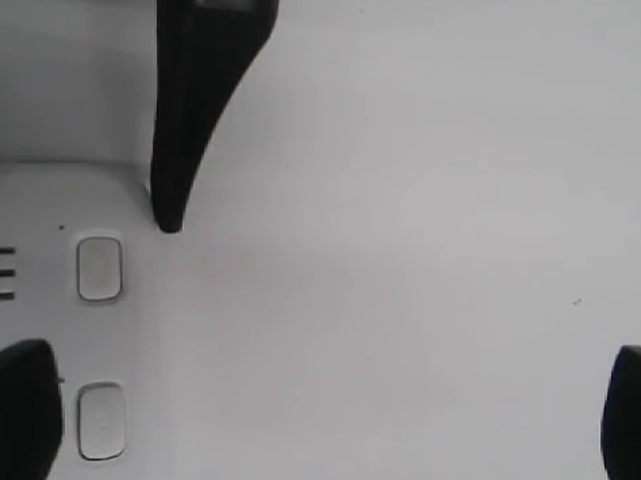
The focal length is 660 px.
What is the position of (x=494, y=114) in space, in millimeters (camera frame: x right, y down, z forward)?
(70, -50, 268)

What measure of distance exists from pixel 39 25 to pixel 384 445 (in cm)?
18.5

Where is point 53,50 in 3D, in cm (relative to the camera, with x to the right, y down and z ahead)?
(-9.1, -6.5, 23.1)

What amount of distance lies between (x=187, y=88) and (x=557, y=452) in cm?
17.4

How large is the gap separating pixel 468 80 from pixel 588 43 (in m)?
0.063

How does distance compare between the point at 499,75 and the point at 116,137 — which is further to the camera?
the point at 499,75

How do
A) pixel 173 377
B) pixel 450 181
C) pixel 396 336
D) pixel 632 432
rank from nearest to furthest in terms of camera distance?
pixel 632 432
pixel 173 377
pixel 396 336
pixel 450 181

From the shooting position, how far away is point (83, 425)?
0.574 ft

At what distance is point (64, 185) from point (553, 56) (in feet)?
0.670

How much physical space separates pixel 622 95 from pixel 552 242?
8.0cm

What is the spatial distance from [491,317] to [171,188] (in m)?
0.125

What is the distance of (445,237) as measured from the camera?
0.810 feet

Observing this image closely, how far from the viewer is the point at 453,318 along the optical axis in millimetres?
239

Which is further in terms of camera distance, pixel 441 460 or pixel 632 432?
pixel 441 460

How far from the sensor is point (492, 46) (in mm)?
277

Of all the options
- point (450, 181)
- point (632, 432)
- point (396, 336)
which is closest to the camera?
point (632, 432)

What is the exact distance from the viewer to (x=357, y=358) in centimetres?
22.6

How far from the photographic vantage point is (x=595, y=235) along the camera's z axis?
26.2 centimetres

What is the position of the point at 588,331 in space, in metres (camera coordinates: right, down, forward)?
(0.100, 0.034, 0.249)

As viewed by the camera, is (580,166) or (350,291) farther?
(580,166)

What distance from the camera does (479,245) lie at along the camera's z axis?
249 millimetres

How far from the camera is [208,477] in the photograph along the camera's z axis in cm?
20.4

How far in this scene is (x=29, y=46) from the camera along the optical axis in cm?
22.9
